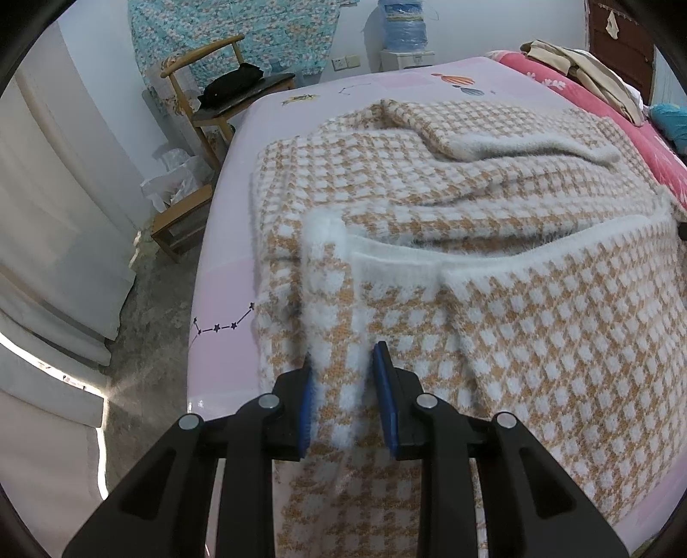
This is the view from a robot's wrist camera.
If you measured from the camera, would the checked sweater near 493,240 or the bed near 223,240 be closer?
Answer: It's the checked sweater.
Looking at this photo, what's the depth of pixel 389,238?
Answer: 124 mm.
What's the z-distance of pixel 363,465 from the camera?
Answer: It's about 92 mm away.
Please tell me the depth of pixel 154,436 as seen from the camera.
Answer: 585 mm from the camera.
Work out which of pixel 393,114 and pixel 147,404 is closer to the camera.
Answer: Pixel 393,114 is closest.
i need the depth for pixel 454,186
Answer: Depth: 137 mm.
